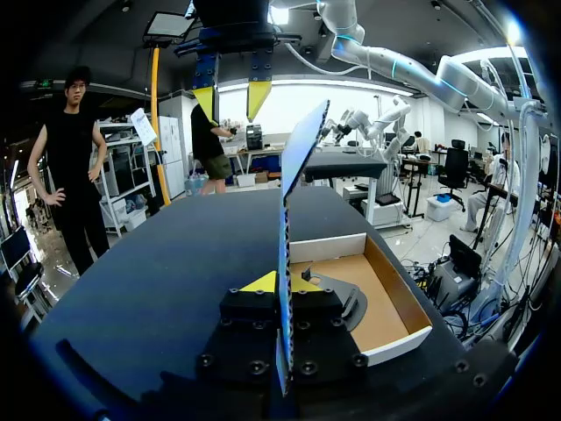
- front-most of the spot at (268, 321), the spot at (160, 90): spot at (268, 321)
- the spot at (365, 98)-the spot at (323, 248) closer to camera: spot at (323, 248)
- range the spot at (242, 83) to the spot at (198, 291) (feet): 16.3
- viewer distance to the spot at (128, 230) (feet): 7.1
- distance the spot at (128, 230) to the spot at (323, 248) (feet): 10.3
